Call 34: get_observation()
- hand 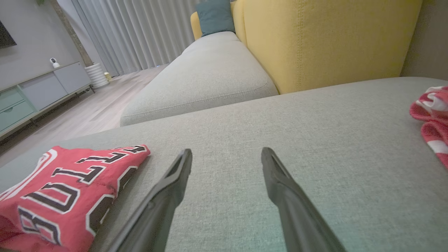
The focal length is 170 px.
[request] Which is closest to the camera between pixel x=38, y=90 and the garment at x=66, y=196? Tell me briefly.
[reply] The garment at x=66, y=196 is nearer.
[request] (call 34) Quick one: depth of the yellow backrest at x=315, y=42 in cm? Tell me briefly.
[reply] Somewhere near 39.5 cm.
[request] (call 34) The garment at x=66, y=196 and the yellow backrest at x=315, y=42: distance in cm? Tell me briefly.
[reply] 51.7 cm
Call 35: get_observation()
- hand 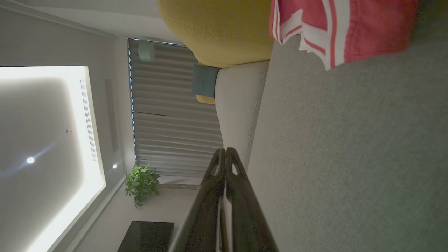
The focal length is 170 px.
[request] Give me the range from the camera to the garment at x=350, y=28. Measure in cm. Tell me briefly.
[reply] Estimated at 10.9 cm.
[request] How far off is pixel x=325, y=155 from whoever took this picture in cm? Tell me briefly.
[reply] About 16.9 cm.
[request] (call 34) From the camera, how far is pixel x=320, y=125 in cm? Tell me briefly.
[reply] About 23.0 cm from the camera.
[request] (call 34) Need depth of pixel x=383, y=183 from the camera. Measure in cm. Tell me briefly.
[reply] I'd say 14.8 cm.
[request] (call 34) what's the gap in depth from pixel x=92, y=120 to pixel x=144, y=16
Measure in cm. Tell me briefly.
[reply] It's 130.6 cm farther away.
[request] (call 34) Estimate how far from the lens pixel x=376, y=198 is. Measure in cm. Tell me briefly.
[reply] Depth: 14.0 cm.
